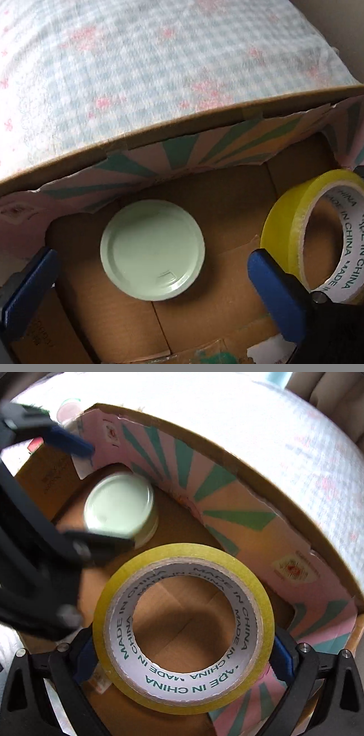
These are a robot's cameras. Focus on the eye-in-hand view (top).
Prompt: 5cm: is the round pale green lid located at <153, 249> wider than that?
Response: yes

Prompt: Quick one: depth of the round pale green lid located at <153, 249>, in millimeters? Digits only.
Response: 144

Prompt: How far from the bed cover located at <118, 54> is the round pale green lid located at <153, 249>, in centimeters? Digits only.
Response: 19.4

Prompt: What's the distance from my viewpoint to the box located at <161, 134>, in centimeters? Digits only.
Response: 9.8

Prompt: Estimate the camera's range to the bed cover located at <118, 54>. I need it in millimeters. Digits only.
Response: 206

